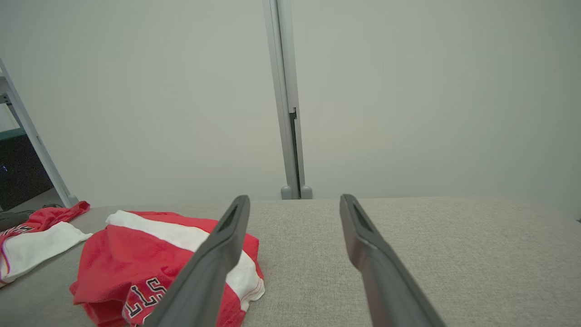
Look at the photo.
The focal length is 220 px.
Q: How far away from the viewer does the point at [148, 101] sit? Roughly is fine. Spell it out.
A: seventy-four centimetres
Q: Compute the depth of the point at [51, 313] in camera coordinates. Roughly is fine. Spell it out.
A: twenty-four centimetres
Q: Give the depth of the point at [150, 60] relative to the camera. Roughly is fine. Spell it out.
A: sixty-nine centimetres
